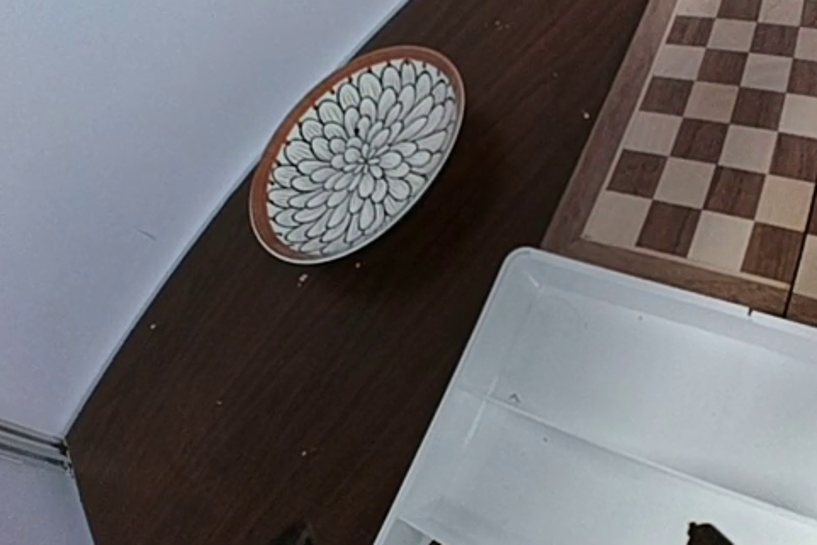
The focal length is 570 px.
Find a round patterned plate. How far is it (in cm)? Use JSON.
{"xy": [366, 143], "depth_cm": 46.6}
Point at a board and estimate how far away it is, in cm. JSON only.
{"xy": [758, 172], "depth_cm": 29.3}
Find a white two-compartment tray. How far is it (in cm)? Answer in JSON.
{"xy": [619, 410], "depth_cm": 29.2}
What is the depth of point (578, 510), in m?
0.28
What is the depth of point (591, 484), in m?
0.28
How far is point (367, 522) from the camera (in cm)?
32.6
